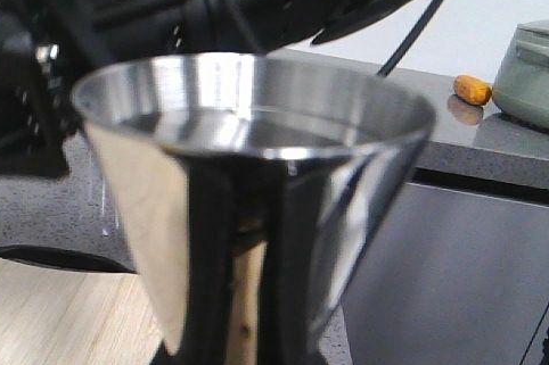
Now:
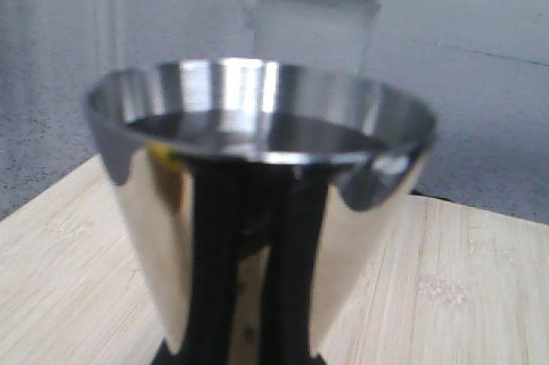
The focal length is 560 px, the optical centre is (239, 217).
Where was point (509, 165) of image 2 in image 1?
hidden
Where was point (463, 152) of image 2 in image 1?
hidden
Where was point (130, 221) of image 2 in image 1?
moved
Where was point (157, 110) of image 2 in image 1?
moved
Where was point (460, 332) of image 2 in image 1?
out of view
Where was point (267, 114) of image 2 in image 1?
moved
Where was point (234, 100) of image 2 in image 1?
moved
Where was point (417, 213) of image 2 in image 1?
[108, 293]
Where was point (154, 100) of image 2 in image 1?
moved
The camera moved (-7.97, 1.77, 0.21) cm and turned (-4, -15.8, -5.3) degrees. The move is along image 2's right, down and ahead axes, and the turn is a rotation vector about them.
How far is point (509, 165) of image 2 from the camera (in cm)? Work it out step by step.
Same point in image 1: hidden, so can't triangulate
Estimated depth ~ 40.3 cm
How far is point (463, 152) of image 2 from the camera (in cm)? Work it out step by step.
Same point in image 1: hidden, so can't triangulate
Estimated depth ~ 41.5 cm
